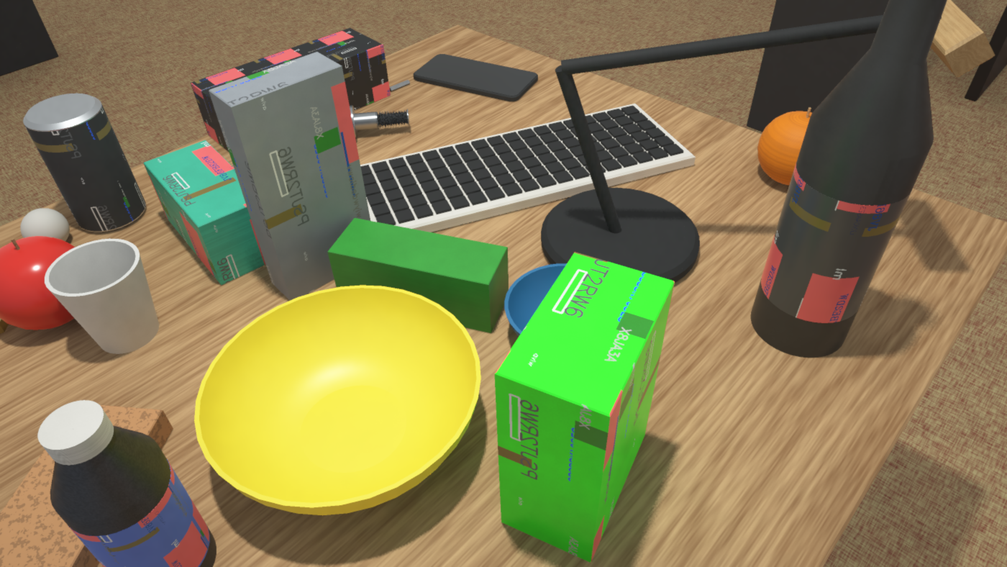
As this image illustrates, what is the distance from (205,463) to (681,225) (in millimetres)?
453

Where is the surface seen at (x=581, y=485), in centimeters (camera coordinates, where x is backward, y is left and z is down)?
(-39.0, -4.3, 11.2)

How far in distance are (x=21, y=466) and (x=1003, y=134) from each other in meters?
2.31

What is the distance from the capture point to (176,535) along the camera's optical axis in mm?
402

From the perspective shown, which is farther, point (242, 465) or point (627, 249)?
point (627, 249)

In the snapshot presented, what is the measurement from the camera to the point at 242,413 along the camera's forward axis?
505 millimetres

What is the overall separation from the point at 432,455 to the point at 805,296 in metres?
0.30

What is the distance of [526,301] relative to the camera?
0.59 metres

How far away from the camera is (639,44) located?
242.8 centimetres

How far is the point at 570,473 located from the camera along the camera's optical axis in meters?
0.39

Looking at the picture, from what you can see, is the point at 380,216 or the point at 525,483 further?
the point at 380,216

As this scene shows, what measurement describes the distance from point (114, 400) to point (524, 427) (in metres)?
0.35

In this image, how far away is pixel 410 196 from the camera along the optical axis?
0.71m

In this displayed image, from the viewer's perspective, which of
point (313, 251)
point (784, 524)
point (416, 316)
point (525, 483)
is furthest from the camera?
point (313, 251)

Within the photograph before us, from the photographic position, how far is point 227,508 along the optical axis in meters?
0.47

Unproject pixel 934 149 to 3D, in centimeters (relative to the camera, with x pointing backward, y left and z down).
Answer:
(-189.7, -116.4, -36.2)

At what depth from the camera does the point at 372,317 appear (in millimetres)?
560
